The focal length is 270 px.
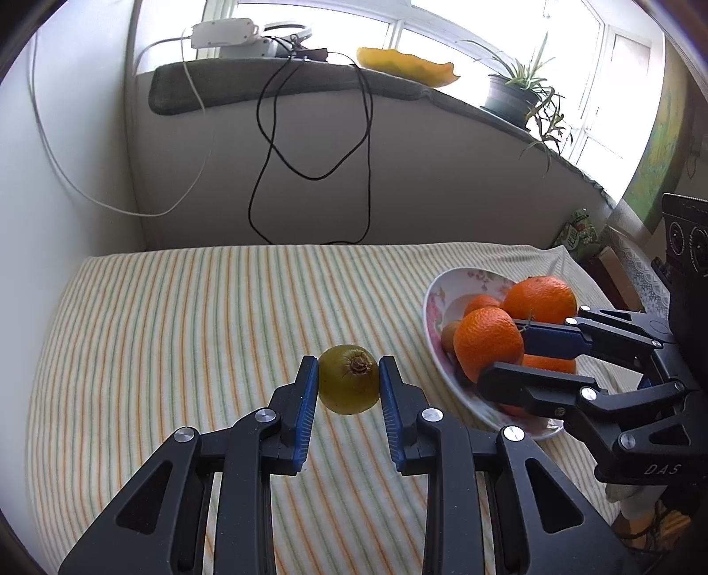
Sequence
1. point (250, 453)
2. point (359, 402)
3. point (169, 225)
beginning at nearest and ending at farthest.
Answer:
point (250, 453), point (359, 402), point (169, 225)

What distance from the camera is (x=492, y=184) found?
0.526 m

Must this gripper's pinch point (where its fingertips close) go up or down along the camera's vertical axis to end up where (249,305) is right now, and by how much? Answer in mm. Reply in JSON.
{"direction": "up", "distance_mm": 25}

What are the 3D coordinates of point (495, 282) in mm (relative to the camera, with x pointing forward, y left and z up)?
(257, -155, 11)

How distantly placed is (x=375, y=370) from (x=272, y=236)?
415 millimetres

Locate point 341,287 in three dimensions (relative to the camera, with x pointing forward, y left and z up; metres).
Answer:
(0.246, 0.007, 0.005)

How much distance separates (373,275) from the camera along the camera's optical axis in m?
0.267

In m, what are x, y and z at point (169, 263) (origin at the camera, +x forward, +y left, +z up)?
(0.220, 0.174, 0.029)

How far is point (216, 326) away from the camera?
188 mm

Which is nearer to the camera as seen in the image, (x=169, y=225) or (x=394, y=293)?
(x=394, y=293)

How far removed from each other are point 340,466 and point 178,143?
443 mm

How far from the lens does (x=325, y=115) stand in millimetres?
344

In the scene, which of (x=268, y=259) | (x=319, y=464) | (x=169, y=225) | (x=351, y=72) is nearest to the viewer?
(x=319, y=464)

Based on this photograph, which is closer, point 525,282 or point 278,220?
point 525,282

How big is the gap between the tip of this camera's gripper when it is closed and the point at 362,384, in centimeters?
1.9

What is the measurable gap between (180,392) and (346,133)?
1.331ft

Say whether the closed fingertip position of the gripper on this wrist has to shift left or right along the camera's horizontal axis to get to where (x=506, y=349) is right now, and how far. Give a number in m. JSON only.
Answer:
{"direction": "right", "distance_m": 0.069}

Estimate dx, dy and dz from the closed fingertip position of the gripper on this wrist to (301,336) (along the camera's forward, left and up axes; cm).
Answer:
(7.0, 3.5, 0.2)

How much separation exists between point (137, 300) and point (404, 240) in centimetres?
52.1

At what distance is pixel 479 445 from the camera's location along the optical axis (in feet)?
0.212

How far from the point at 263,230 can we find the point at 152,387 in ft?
1.203

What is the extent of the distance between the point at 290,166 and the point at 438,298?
31.5 cm

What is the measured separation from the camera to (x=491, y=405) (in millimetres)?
166

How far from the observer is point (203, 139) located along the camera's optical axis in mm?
311

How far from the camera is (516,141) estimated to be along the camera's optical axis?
0.447 meters

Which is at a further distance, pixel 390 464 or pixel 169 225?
pixel 169 225

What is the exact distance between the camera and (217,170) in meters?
0.355
